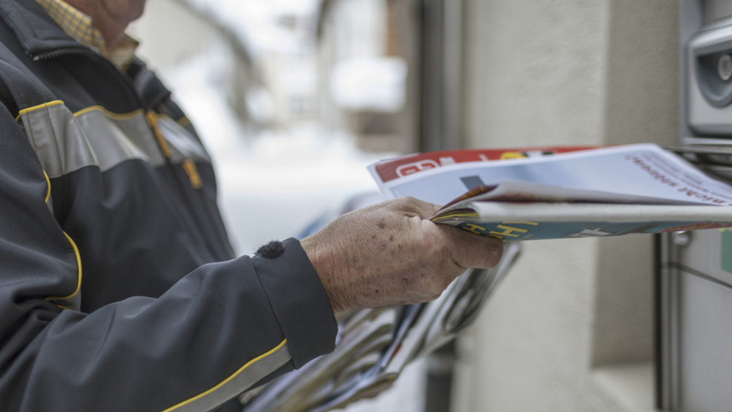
[INFO] farther from lens, the zipper pull at (158, 133) or the black cuff at (298, 301): The zipper pull.
